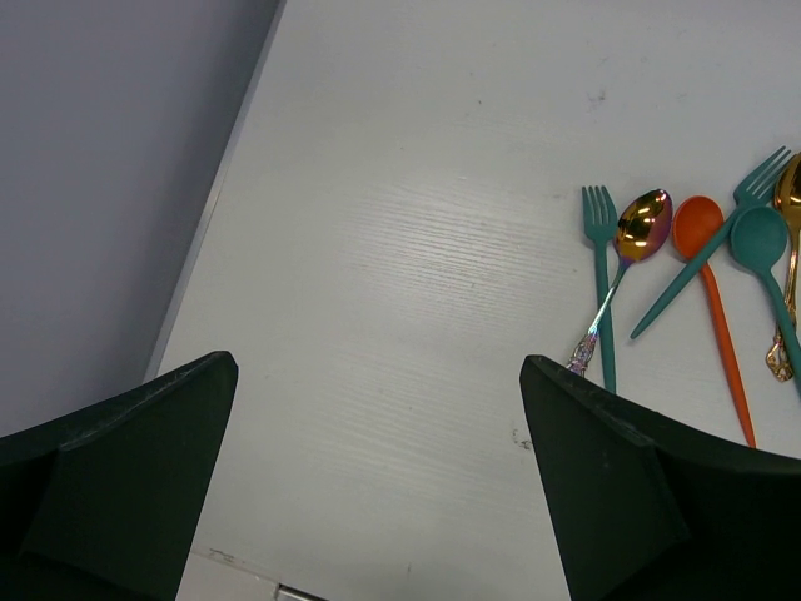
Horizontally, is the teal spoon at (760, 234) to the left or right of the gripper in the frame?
right
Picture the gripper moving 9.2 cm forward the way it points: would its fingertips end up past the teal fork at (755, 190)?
Nope.
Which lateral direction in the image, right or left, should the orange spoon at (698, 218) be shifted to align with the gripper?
left
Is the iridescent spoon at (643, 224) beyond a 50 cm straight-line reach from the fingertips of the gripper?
Nope.
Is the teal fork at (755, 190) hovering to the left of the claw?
Nope.
